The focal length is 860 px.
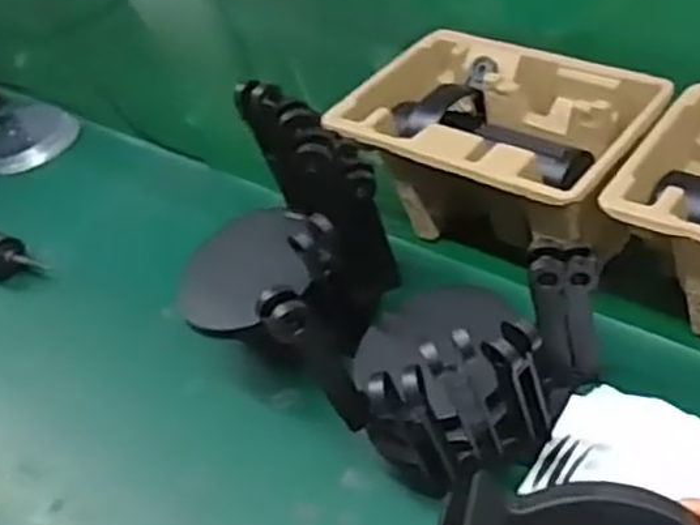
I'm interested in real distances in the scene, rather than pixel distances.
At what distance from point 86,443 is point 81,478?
0.028 m

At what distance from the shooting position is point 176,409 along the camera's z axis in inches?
25.36

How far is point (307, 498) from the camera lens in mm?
551

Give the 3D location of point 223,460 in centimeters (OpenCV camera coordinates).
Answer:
(-7.5, 12.6, 59.8)

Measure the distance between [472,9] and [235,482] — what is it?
3.221ft

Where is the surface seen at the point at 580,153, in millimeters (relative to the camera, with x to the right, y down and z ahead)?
(161, -76, 577)

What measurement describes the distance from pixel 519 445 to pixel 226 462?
7.95 inches

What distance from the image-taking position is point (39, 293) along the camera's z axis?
784 mm

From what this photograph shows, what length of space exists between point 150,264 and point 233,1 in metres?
0.892

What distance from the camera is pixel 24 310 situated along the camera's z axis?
77.0 cm

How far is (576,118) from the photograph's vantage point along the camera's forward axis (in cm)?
59.4

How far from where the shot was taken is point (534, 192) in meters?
0.527

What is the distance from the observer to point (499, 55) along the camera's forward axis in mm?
658

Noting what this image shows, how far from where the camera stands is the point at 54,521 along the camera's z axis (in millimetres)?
599

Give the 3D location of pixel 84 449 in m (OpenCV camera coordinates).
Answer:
(-0.170, 0.123, 0.639)

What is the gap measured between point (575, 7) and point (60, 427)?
3.331 feet

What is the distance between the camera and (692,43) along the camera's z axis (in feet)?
4.284
